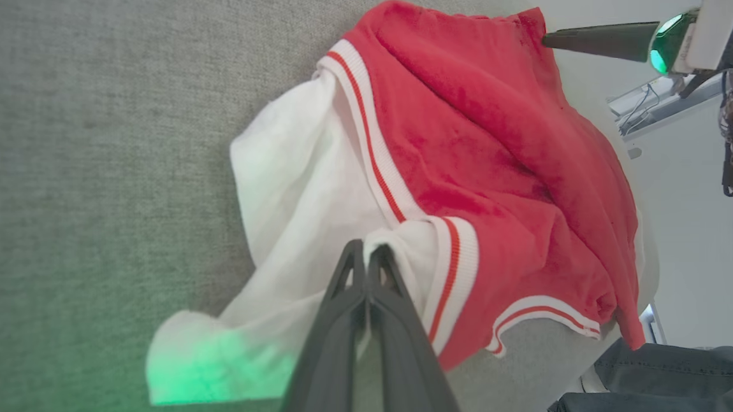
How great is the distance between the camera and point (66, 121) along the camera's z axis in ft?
0.26

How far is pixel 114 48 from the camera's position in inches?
3.54

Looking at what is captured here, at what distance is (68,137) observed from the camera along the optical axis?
8.0 centimetres

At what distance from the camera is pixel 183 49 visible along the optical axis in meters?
0.10

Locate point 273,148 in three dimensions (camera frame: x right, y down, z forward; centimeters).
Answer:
(-3.2, -2.0, 10.5)

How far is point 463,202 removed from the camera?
0.15m

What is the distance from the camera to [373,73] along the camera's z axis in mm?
144

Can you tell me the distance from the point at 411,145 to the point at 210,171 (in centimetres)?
8.9

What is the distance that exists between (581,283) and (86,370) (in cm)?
27.7

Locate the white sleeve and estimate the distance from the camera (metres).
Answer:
[297, 186], 0.113 metres

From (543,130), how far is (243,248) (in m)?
0.19

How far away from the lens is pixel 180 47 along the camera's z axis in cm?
10.0

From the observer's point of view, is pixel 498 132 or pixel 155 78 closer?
pixel 155 78

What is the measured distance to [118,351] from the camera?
0.08 metres

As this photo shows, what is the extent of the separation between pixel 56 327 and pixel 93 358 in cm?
1.1

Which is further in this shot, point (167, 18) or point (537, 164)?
point (537, 164)

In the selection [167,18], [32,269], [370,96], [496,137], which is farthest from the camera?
[496,137]

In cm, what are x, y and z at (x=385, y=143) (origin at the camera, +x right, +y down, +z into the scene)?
(0.9, -2.9, 14.5)
